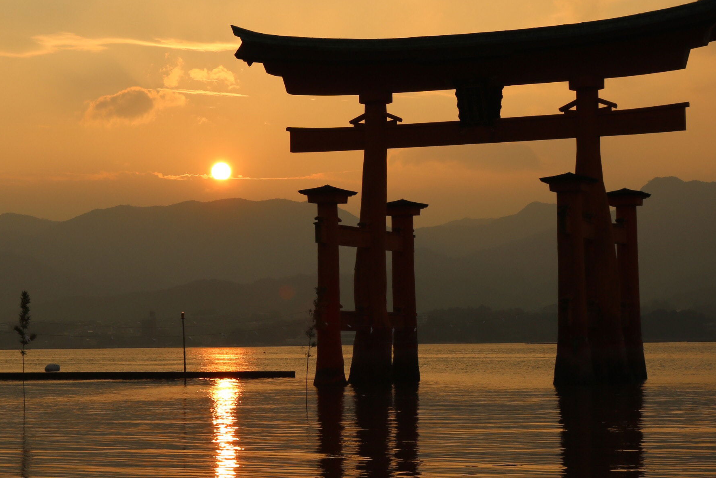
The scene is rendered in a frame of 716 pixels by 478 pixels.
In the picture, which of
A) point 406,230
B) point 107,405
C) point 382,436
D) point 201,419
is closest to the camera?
point 382,436

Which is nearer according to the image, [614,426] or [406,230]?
[614,426]

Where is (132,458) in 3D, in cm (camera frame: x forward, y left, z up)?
(1992, 403, -392)

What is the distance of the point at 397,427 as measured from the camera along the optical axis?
92.1ft

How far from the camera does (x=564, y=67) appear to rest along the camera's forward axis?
45.3m

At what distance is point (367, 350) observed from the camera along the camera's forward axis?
46796mm

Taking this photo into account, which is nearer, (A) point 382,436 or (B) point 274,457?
(B) point 274,457

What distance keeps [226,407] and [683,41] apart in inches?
865

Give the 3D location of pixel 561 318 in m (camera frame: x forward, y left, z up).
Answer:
(44.54, -7.86, -3.09)

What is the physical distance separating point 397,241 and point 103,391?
16.9m

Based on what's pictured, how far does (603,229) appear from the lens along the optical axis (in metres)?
46.1

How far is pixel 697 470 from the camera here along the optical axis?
57.9 ft

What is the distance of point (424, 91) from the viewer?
4725 cm

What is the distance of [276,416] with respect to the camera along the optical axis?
33556 millimetres

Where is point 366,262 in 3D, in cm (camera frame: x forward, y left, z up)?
(4650, -33, -96)

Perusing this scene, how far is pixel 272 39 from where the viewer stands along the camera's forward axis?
44.9 metres

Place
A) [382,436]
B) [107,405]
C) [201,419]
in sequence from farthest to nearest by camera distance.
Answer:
[107,405] > [201,419] > [382,436]

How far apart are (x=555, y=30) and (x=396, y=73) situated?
6.60 metres

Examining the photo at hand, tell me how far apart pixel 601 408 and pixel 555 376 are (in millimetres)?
12336

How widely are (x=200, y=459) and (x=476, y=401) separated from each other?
23944 millimetres

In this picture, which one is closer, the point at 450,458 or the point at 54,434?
the point at 450,458

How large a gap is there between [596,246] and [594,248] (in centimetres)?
14

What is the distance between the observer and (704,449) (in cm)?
2155
